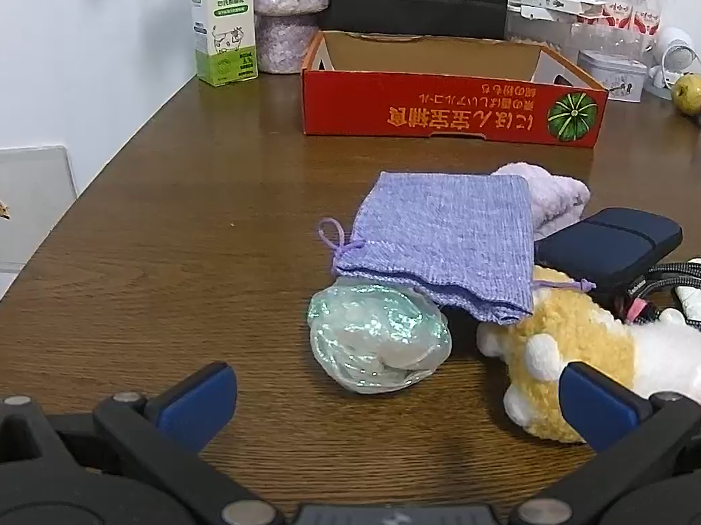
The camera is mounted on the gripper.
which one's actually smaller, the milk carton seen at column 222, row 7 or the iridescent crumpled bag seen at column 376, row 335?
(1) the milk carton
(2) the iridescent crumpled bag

2

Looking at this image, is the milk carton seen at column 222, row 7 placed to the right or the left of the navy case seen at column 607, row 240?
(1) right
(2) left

2

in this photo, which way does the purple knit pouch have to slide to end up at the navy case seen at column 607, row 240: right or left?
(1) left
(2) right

2

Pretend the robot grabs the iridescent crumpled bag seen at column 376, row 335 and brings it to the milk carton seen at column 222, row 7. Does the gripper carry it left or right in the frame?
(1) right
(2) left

2

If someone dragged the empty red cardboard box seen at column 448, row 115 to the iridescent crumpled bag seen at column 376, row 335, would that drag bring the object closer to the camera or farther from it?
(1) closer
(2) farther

1

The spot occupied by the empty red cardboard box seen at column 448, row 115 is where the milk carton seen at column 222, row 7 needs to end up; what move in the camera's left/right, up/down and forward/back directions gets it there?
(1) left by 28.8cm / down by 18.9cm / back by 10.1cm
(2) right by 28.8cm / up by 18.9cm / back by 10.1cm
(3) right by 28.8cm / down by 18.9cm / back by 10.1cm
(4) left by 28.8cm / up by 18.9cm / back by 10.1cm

3

